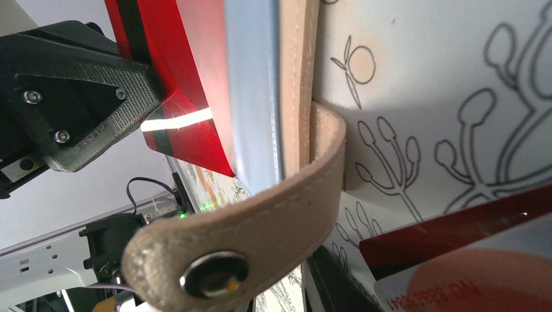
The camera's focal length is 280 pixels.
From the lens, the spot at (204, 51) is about 0.10 m away.
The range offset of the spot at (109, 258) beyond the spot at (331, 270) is 0.30 m.
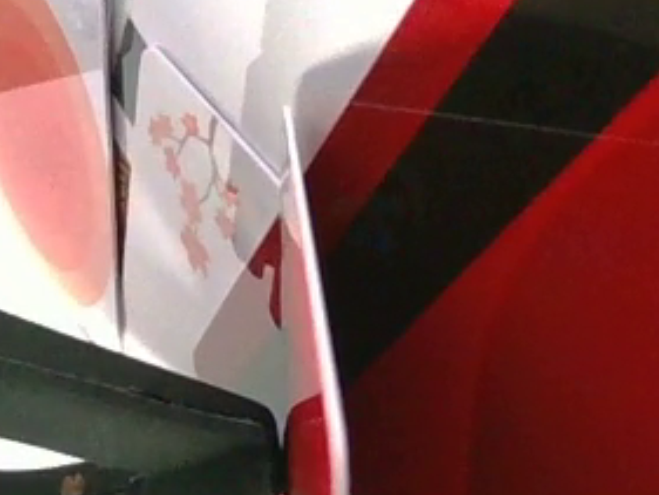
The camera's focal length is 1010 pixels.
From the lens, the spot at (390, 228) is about 0.09 m away.
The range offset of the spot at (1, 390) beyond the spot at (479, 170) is 0.03 m.
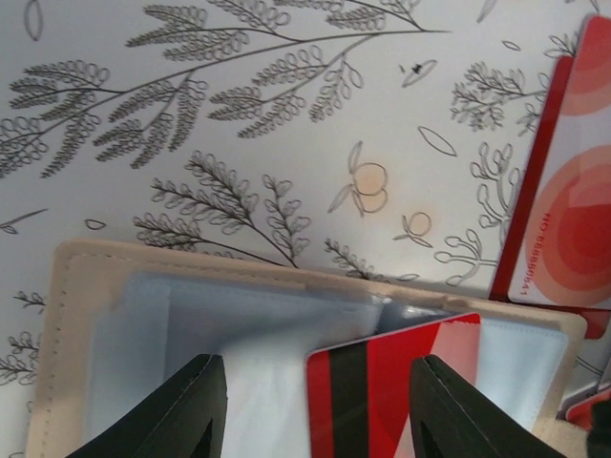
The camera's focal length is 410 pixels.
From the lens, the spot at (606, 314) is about 0.14 m away.
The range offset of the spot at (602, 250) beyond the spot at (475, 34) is 0.03 m.
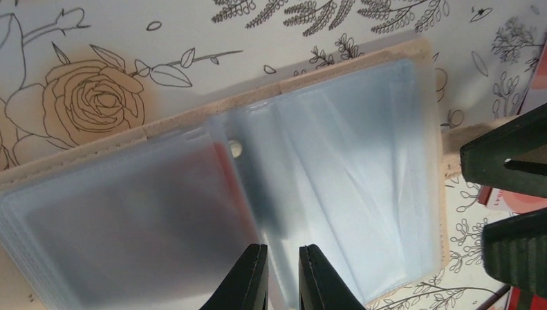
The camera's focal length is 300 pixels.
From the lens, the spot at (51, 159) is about 0.09 m away.
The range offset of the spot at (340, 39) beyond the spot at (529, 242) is 0.03 m.
